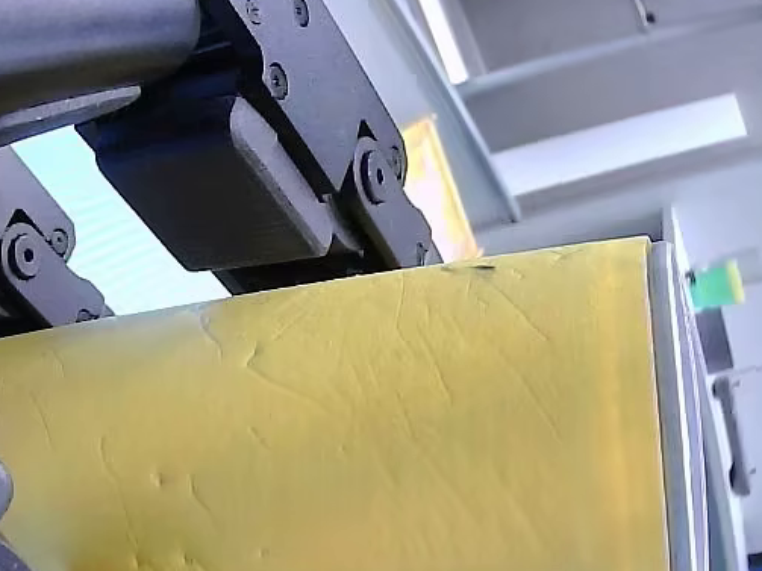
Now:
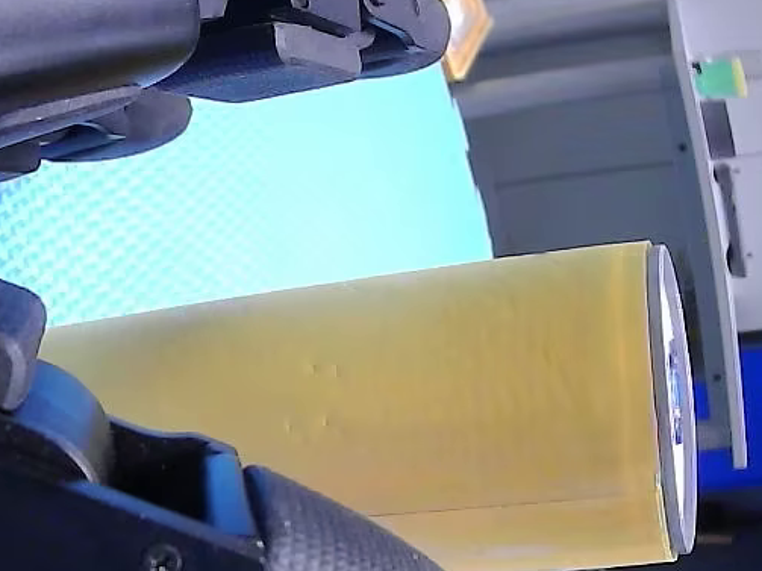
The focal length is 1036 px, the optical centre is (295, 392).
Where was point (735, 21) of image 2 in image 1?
[733, 226]
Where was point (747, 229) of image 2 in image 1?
[749, 444]
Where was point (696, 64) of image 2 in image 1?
[689, 272]
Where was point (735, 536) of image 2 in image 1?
out of view
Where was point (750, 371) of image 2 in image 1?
out of view
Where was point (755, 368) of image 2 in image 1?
out of view
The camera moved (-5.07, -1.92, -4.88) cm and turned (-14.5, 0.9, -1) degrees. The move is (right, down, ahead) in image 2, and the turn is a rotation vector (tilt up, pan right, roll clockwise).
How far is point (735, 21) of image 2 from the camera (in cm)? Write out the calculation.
In image 1: (733, 226)
Lens distortion: too large to triangulate
Estimated depth ≈ 219.4 cm
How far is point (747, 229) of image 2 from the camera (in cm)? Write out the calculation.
In image 1: (749, 444)
Lens distortion: too large to triangulate
Estimated depth ≈ 247.2 cm
